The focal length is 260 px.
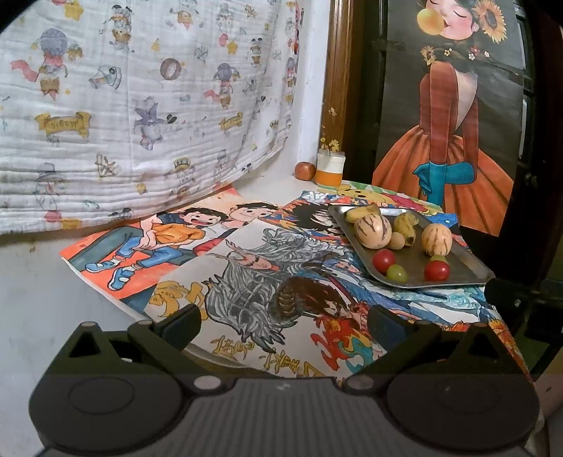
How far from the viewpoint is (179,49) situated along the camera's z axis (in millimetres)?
277

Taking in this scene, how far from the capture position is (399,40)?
2.351 feet

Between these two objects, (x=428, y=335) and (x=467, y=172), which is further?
(x=467, y=172)

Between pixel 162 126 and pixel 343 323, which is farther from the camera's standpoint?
pixel 162 126

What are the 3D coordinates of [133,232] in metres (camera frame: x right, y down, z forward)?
(-0.207, -0.015, 0.318)

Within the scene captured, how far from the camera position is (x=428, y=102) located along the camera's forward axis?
77.3cm

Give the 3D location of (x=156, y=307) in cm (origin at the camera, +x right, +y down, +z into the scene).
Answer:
(-10.4, 5.2, 19.1)

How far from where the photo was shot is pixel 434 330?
0.084 meters

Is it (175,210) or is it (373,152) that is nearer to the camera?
(175,210)

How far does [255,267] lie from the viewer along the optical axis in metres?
0.284

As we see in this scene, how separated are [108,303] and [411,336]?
23.6 cm

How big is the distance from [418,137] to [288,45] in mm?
595

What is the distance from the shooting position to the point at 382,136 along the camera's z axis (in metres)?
0.904

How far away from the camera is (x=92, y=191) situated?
0.825ft

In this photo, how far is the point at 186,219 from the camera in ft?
1.294

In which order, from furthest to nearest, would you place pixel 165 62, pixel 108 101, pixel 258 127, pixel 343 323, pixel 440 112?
pixel 440 112 → pixel 258 127 → pixel 165 62 → pixel 108 101 → pixel 343 323

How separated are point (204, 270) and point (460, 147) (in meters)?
0.995

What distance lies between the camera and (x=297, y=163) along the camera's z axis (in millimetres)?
855

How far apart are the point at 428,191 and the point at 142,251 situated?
0.983 metres

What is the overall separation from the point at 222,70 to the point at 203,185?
21.1cm

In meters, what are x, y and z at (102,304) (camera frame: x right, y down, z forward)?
(-0.165, 0.056, 0.193)

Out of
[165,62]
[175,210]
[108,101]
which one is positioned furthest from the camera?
[175,210]

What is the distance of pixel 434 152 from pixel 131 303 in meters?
1.035
